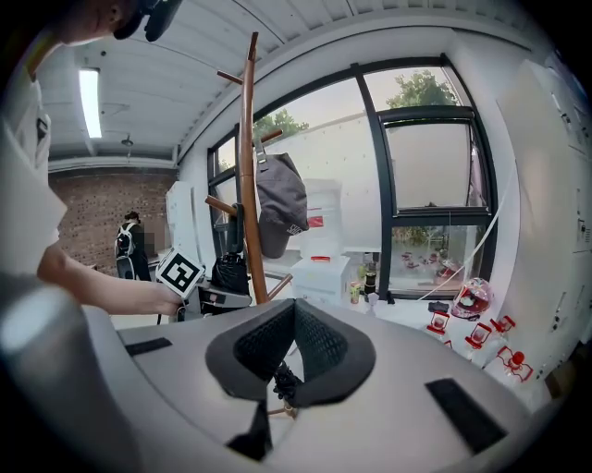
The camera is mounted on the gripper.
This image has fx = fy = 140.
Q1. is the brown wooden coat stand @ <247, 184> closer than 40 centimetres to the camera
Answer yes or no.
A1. Yes.

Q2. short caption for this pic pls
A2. Grey cap hanging by the window

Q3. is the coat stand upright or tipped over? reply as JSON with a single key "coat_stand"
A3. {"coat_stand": "upright"}

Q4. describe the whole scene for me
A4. Fisheye view of a bright room with large black-framed windows, a brick wall at the back left and white cabinets on the right. A wooden stand with a grey cap hanging on it is in the middle, with the grey and black gripper in the foreground and clear containers with red tops near the window. Someone's arm is close on the left, next to a black and white square marker, and another person with a backpack is further back.

